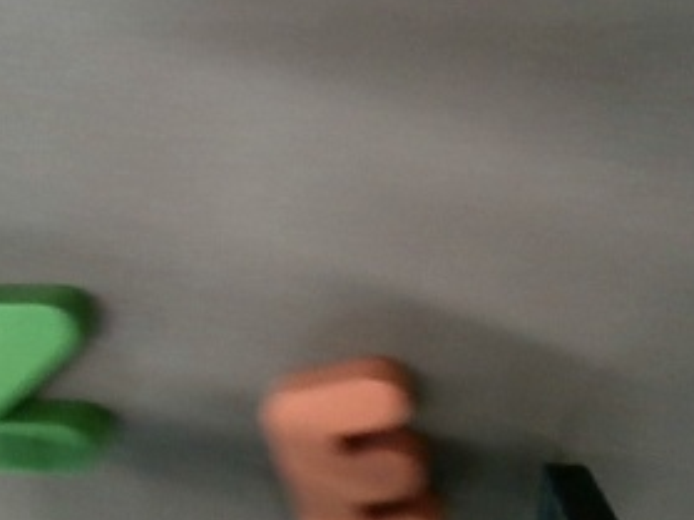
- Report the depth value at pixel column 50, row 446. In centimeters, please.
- 15.3 cm
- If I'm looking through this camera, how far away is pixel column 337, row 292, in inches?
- 5.7 in
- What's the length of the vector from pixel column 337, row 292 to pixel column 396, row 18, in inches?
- 1.6 in
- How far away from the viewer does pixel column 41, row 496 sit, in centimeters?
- 16.5 cm
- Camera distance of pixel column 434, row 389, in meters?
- 0.149 m
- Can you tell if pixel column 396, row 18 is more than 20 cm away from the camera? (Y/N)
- N
